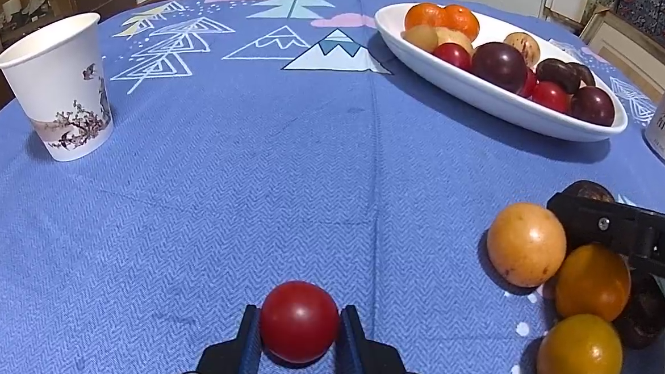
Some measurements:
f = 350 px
Which is further off, the blue patterned cloth or the pale orange fruit? Answer: I think the blue patterned cloth.
Teleop here, how wide is the red cherry tomato so I can set the jaws? Round it. Answer: Maybe 3cm.
